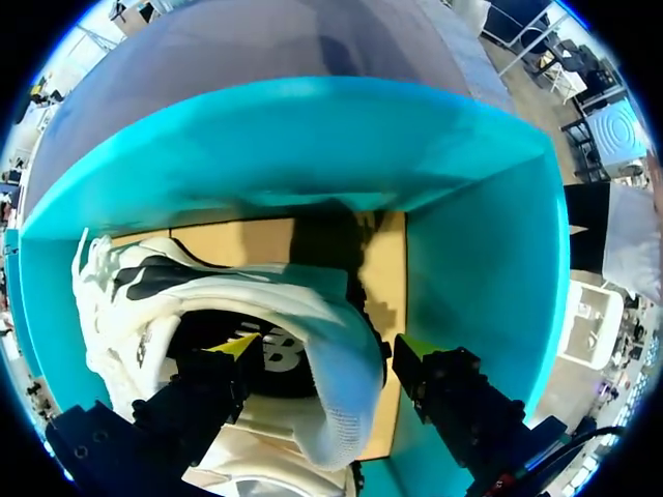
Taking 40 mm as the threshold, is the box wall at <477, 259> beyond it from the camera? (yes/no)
Yes.
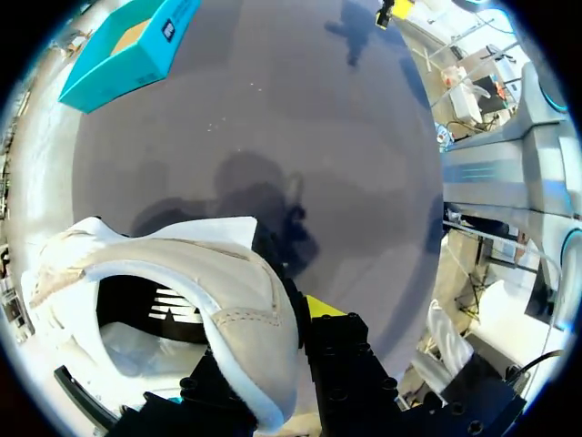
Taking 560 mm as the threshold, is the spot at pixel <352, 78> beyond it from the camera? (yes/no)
No.
